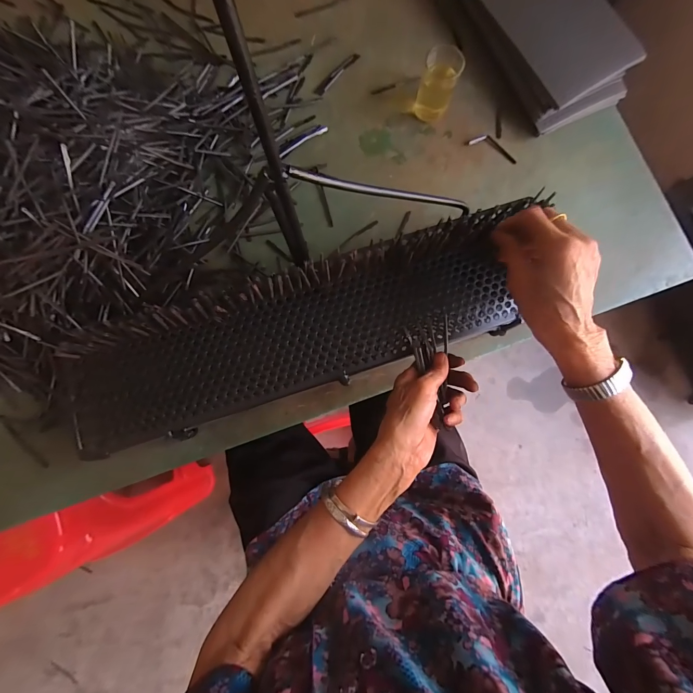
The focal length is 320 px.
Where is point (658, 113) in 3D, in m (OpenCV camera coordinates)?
(1.080, -0.806, 1.095)

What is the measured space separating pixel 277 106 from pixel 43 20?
0.387 meters

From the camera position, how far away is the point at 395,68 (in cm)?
52.1

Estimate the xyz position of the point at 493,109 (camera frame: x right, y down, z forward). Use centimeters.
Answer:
(23.7, -38.1, 50.9)

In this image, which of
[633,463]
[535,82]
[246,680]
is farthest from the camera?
[535,82]

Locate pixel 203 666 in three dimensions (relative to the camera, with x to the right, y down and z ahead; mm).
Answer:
(-124, 276, 273)

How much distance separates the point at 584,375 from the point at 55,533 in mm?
785

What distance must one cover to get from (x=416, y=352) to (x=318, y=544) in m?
0.212

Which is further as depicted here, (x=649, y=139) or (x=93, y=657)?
(x=649, y=139)

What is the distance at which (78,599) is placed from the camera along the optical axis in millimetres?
950

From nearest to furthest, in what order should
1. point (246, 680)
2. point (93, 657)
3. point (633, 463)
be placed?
point (246, 680)
point (633, 463)
point (93, 657)

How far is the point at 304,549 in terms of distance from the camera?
28.8cm

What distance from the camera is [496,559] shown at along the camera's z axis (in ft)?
1.224

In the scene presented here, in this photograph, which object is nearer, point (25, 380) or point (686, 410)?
point (25, 380)

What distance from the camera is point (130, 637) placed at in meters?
0.957

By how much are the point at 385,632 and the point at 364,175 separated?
1.815ft

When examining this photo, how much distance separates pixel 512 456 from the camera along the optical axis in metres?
1.034

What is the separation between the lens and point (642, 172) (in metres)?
0.493

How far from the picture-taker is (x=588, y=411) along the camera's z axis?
30.6cm

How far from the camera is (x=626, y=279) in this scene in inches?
18.80

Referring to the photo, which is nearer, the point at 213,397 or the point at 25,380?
the point at 213,397

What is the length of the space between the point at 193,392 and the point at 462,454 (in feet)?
1.320

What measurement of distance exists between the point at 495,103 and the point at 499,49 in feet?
0.276
